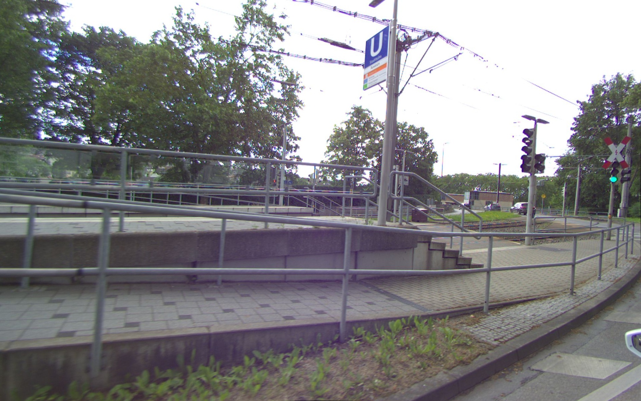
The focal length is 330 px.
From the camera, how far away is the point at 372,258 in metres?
5.32

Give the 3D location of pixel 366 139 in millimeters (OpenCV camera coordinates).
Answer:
(4683, -6638, 35840)

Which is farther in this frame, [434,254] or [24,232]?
[434,254]

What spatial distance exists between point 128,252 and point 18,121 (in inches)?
1350

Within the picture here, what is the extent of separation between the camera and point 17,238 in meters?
3.13

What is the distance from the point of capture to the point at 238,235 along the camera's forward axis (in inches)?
164

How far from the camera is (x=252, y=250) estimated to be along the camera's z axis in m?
4.25

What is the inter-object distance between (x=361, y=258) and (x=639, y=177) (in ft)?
202

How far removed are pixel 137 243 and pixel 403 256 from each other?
4.03m

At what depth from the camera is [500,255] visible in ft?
27.1

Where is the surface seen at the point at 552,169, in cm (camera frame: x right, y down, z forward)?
(4146, -574, 5944)

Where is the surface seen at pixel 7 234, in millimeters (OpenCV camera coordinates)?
(-3300, 312, 3442)

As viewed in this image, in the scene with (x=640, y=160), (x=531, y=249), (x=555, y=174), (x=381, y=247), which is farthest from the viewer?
(x=555, y=174)

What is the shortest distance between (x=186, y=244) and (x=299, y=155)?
97.6 ft

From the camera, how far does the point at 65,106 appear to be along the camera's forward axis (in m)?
33.6

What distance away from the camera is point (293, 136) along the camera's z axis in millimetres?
32651

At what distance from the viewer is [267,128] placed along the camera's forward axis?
68.7ft

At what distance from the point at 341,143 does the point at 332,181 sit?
5835 millimetres

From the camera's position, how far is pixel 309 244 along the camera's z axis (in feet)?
15.2

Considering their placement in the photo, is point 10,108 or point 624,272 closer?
point 624,272

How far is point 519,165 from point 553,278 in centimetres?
622

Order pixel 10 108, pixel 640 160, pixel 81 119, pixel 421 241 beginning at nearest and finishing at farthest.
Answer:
pixel 421 241, pixel 10 108, pixel 81 119, pixel 640 160
